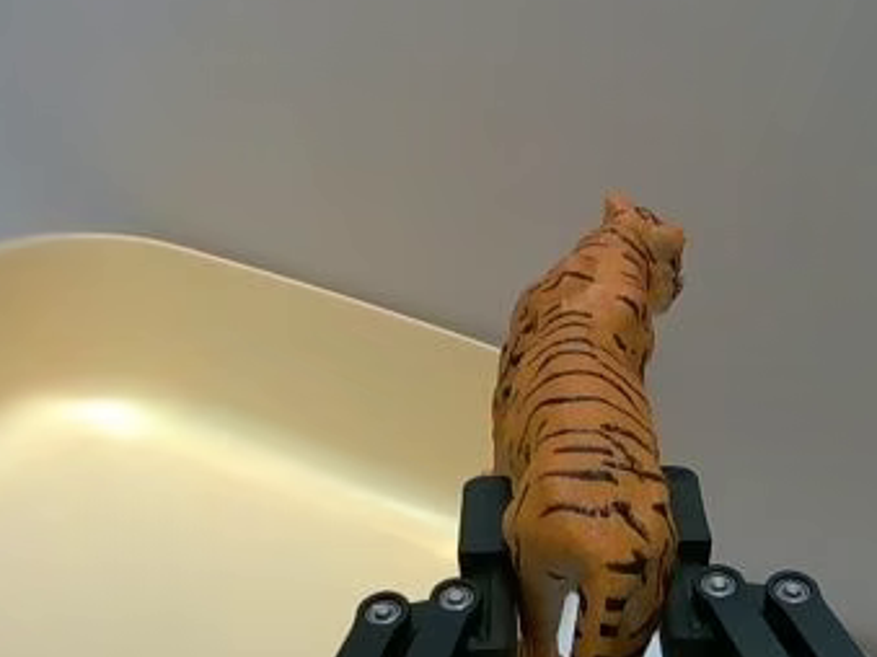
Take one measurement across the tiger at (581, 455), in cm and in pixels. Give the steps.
Real size ~ 2.8 cm
Opposite edges: (493, 453), (661, 458)
Size in the image = sqrt((661 - 493)**2 + (458 - 453)**2) = 168 px
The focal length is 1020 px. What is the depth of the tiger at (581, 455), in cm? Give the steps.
Distance from the camera = focal length * real size / size in the image = 1020 * 2.8 / 168 = 17.0 cm
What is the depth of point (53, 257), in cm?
41.4
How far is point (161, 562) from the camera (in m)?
0.37
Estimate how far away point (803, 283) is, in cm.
35.6
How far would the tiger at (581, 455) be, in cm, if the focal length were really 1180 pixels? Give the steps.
Distance from the camera = focal length * real size / size in the image = 1180 * 2.8 / 168 = 19.7 cm
